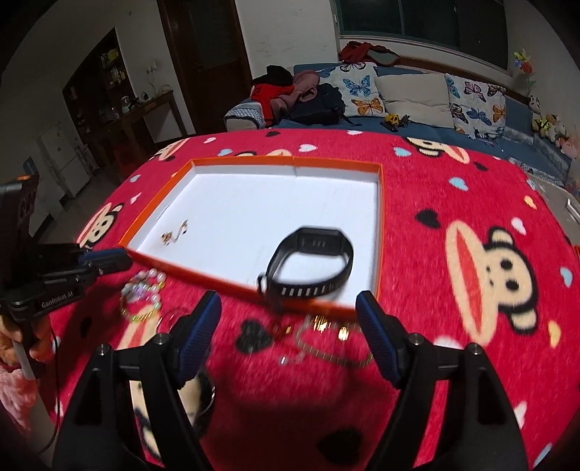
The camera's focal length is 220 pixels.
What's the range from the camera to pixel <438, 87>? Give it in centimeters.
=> The depth is 106.8 cm.
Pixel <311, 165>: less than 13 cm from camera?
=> no
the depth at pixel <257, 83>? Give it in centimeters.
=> Somewhere near 124.6 cm.
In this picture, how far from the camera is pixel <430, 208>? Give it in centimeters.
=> I'd say 23.2 cm.
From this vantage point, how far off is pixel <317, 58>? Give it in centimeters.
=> Depth: 141.5 cm.
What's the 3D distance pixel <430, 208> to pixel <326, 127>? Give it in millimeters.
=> Around 1162 mm, point to point.
